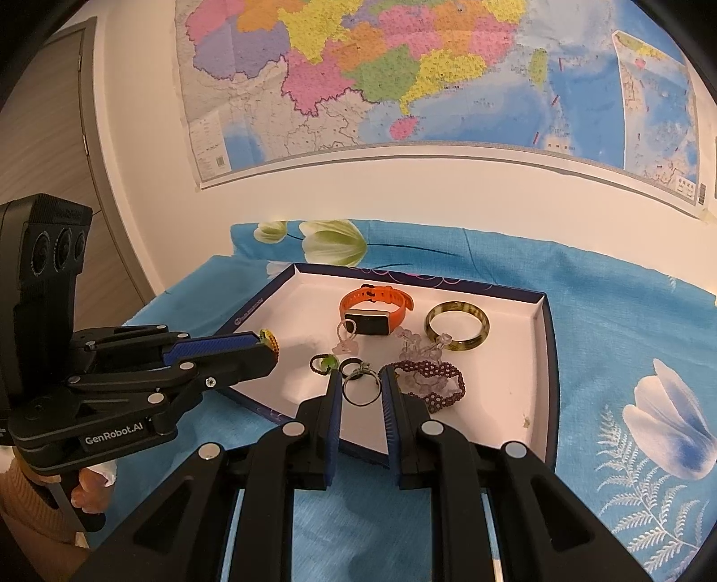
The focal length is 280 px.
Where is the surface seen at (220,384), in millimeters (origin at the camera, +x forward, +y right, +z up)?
(118, -68, -36)

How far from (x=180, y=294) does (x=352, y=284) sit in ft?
1.017

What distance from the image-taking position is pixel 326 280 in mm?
334

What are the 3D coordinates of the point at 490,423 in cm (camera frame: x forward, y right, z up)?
(16.9, 9.3, -8.2)

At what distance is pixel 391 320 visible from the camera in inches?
9.87

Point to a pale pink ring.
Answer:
(346, 341)

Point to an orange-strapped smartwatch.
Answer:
(377, 309)

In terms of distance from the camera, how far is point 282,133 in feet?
1.183

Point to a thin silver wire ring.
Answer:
(361, 391)

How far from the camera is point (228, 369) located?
0.122 meters

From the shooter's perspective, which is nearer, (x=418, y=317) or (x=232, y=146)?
(x=418, y=317)

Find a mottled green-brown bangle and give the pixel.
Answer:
(457, 326)

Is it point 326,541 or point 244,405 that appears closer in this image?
point 326,541

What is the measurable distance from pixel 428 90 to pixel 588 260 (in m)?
0.277

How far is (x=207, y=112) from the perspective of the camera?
1.277 feet

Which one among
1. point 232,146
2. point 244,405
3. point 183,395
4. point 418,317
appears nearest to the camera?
point 183,395

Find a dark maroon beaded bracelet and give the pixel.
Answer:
[439,386]

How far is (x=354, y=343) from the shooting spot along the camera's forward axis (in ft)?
0.818

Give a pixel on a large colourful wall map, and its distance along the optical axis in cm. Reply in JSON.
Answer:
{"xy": [403, 90], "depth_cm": 24.9}

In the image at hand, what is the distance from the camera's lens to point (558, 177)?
22.6 cm

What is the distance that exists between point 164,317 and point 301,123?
0.363 m

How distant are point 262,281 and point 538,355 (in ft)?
1.177

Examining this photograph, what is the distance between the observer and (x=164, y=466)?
0.163 metres
